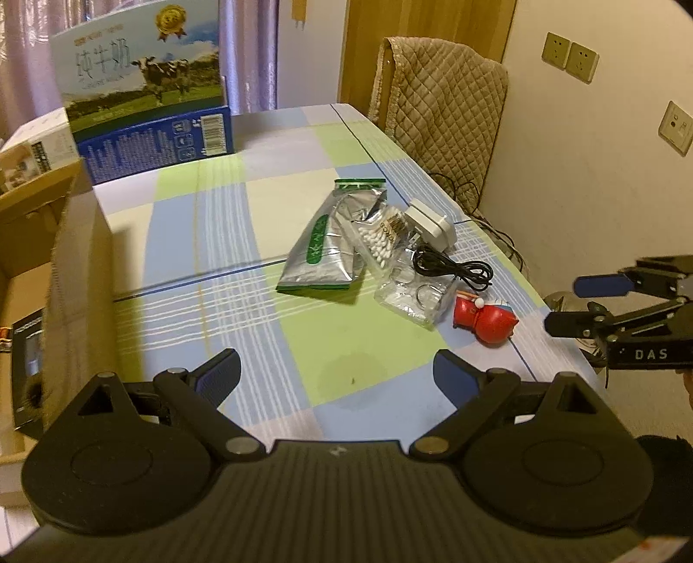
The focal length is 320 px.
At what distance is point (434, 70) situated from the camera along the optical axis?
0.655m

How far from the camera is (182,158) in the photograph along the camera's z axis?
1.604 ft

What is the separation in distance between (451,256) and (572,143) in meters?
0.594

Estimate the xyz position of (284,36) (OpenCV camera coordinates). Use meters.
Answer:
(-0.213, -0.955, 1.033)

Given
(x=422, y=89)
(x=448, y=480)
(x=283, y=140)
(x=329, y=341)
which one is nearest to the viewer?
(x=448, y=480)

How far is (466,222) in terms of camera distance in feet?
1.479

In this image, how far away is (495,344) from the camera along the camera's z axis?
0.314 metres

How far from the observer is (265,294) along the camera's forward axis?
0.338 metres

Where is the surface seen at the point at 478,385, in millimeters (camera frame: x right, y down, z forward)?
(45, 36, 92)

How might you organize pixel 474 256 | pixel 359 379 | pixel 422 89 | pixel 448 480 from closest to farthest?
pixel 448 480
pixel 359 379
pixel 474 256
pixel 422 89

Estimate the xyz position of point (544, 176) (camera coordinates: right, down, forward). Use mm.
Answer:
(579, -272, 740)

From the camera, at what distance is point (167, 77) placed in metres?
0.376

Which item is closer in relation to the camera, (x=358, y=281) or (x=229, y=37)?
(x=358, y=281)

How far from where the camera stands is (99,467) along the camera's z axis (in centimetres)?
4.2

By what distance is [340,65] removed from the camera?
0.649 meters

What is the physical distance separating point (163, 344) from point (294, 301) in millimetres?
145

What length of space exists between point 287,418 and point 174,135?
1.524 feet

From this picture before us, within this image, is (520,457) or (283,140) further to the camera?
(283,140)

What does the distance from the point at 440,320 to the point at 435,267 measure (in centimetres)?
5.6

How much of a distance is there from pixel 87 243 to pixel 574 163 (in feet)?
3.211

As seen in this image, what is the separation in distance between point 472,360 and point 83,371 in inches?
13.64

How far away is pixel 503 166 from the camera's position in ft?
2.885

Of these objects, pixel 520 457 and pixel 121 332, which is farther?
pixel 121 332
